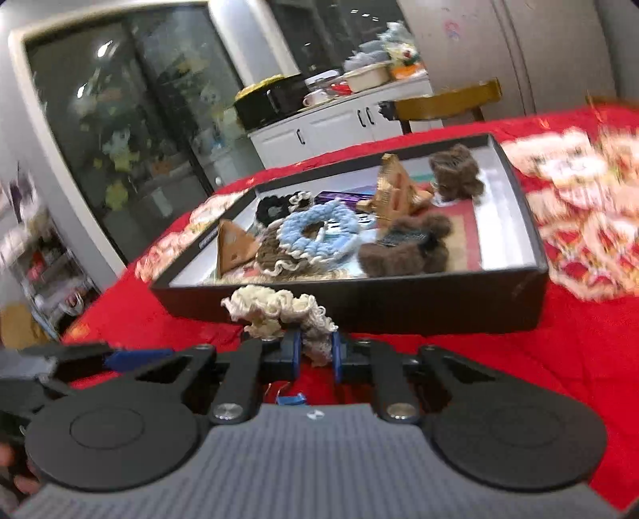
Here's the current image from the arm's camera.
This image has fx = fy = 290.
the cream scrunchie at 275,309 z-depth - 5.2in.
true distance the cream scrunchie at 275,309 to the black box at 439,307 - 3.1in.
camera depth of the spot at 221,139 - 79.8in.
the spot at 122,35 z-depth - 48.5in.
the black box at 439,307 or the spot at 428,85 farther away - The spot at 428,85.
